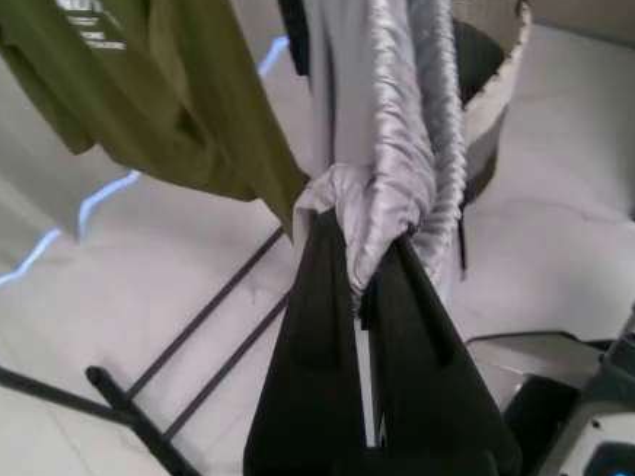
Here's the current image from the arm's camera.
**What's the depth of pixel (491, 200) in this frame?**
about 119.6 centimeters

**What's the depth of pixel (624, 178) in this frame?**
about 115.6 centimeters

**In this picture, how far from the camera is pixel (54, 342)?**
about 120.1 centimeters

